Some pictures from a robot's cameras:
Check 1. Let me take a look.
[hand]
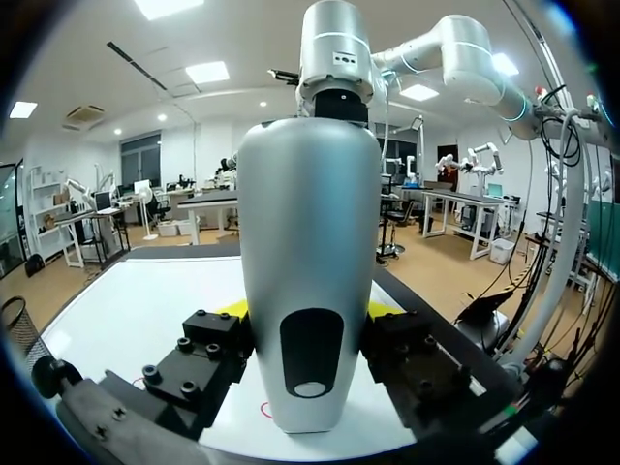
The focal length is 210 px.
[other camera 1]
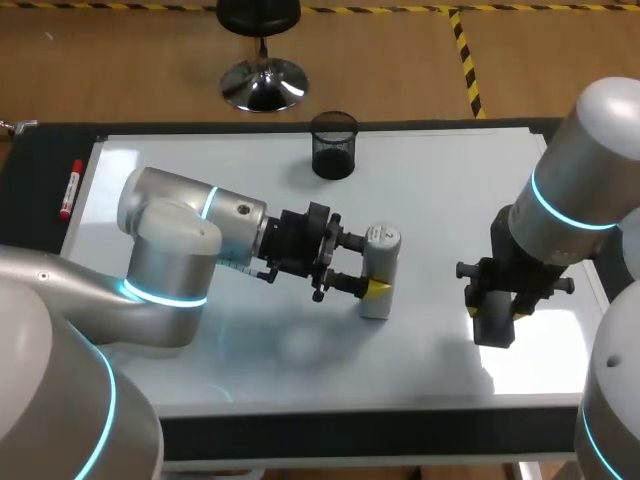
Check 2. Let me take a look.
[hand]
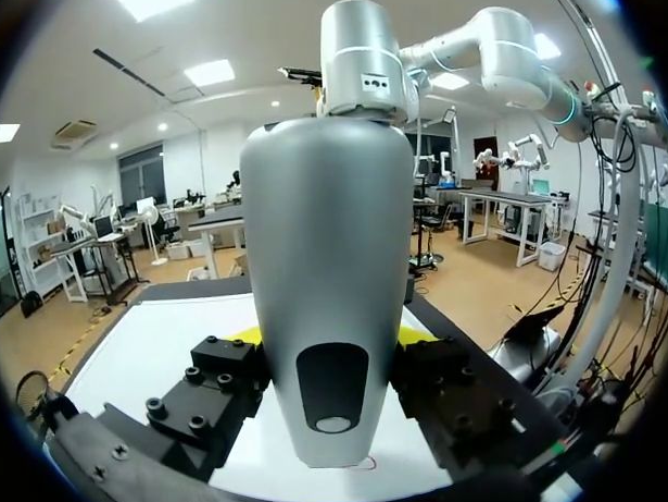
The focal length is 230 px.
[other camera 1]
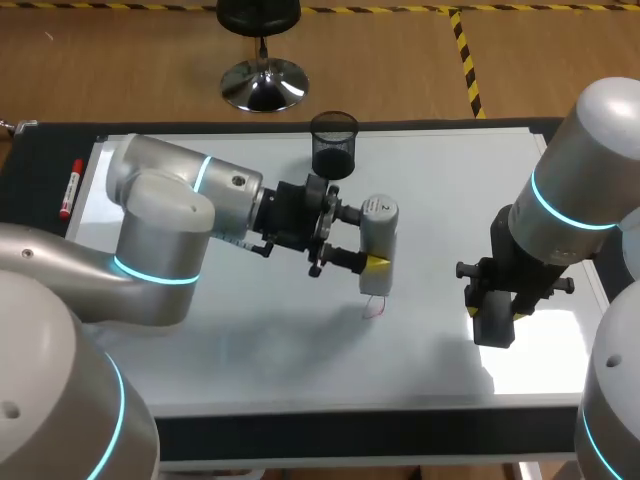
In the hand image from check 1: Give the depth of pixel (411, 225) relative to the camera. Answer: About 3.77 m.
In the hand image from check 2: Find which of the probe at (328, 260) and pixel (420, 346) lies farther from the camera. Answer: Pixel (420, 346) is more distant.
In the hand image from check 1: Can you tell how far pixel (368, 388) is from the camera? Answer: Pixel (368, 388) sits about 0.13 m away.
